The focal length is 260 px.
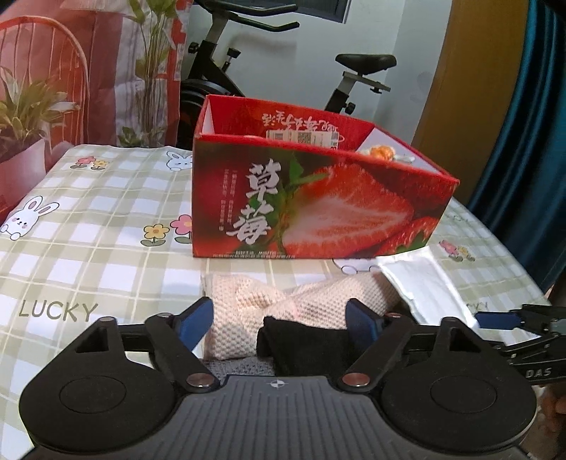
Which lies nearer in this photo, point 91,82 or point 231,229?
point 231,229

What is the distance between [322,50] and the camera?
1046 millimetres

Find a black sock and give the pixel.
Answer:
(304,347)

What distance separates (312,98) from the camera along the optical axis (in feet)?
3.916

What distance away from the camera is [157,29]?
547mm

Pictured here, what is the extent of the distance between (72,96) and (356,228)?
600 mm

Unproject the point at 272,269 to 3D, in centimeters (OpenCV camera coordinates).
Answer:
(-0.7, 3.1, 27.7)

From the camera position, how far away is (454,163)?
73.1cm

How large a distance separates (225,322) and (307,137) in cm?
35.4

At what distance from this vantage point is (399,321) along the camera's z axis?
0.097m

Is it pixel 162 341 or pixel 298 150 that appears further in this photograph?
pixel 298 150

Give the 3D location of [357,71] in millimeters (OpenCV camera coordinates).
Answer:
(309, -662, 861)

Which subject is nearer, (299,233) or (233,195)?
(233,195)

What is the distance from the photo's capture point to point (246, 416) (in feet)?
0.153

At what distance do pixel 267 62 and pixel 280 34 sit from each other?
0.164 m

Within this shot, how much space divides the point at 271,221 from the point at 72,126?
523mm

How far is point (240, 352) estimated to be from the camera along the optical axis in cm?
17.6

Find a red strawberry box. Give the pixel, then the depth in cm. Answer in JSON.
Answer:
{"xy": [318, 197], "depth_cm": 24.6}

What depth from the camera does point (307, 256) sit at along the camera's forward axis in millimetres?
295

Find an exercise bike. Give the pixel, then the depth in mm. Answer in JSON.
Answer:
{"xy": [366, 63], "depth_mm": 804}
